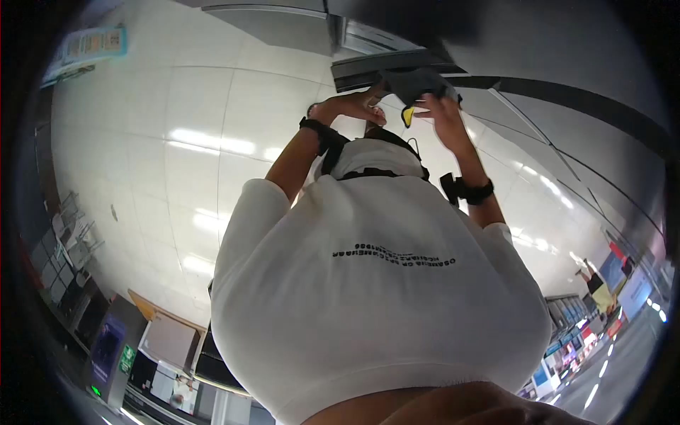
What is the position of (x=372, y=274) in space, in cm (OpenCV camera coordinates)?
(2.3, 5.9, 20.5)

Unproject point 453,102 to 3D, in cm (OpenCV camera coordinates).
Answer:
(17.4, -18.4, 30.0)

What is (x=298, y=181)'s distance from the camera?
0.41 meters

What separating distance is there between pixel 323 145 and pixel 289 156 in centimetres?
11.9

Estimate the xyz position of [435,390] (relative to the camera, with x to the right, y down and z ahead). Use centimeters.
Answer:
(6.7, 13.7, 11.5)

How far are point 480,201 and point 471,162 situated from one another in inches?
3.01

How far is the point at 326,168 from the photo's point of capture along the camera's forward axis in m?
0.44

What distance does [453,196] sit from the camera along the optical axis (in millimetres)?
395

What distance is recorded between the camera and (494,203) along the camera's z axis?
352 mm

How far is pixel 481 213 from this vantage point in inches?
13.95

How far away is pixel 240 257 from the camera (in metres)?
0.23

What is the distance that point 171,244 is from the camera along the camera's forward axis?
185.6 cm

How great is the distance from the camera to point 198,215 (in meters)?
1.60

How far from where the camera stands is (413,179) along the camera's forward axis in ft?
1.22
